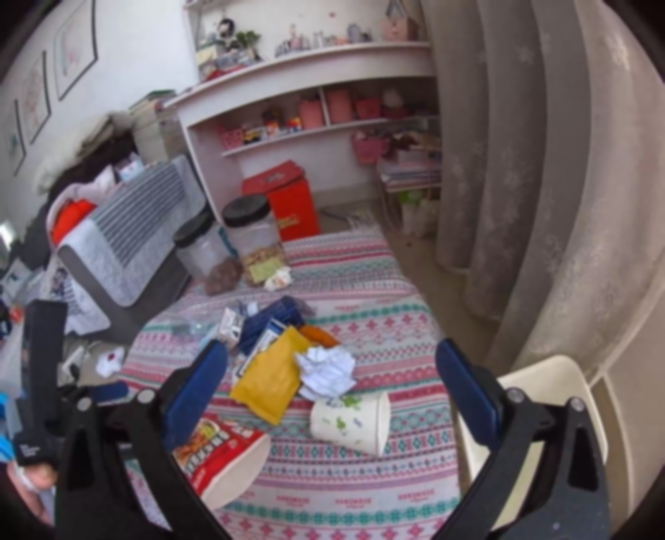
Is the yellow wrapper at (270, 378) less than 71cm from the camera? yes
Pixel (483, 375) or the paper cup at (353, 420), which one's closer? pixel (483, 375)
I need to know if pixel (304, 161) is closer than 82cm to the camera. no
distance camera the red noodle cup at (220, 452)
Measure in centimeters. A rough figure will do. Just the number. 20
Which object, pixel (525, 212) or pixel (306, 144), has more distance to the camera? pixel (306, 144)
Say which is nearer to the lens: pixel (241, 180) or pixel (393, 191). pixel (393, 191)
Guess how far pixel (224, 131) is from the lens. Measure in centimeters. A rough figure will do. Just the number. 93
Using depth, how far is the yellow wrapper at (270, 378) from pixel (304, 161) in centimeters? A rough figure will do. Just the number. 111
